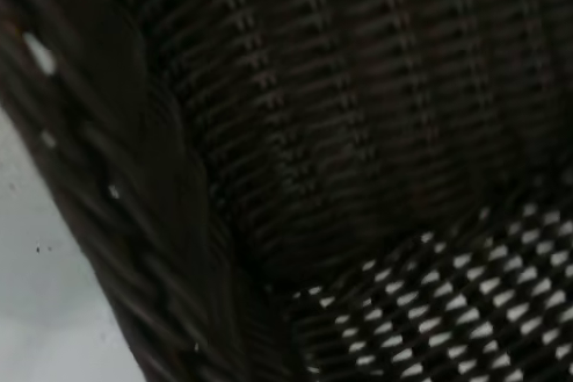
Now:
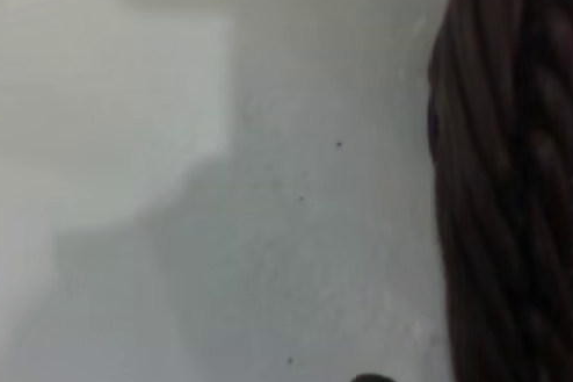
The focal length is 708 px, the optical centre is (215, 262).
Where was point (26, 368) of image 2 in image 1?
out of view
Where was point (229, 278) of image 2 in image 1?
out of view
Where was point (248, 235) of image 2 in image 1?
out of view
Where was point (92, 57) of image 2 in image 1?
out of view
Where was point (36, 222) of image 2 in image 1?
out of view
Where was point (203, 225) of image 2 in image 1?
out of view
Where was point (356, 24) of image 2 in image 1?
out of view
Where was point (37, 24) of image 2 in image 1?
out of view
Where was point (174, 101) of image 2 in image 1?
out of view
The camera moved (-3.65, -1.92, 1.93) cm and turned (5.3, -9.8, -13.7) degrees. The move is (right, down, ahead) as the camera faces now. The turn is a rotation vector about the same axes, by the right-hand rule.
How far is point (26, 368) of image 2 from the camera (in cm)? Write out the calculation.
Same point in image 1: out of view, so can't triangulate
Depth by eye ≈ 20.6 cm
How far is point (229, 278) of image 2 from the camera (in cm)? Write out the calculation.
Same point in image 1: out of view, so can't triangulate
Depth by eye ≈ 20.0 cm
